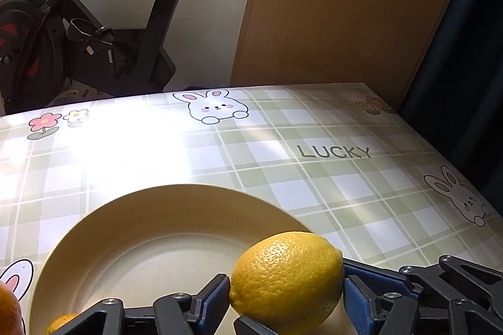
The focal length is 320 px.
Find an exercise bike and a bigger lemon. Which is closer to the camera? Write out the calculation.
Exercise bike: at (47, 38), depth ≈ 67.3 cm
Bigger lemon: at (286, 282), depth ≈ 14.1 cm
Comparison: 14.1 < 67.3
Answer: bigger lemon
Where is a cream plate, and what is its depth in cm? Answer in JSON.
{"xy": [150, 244], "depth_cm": 19.7}
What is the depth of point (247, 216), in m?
0.22
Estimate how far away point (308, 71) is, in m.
0.51
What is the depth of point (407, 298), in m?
0.11
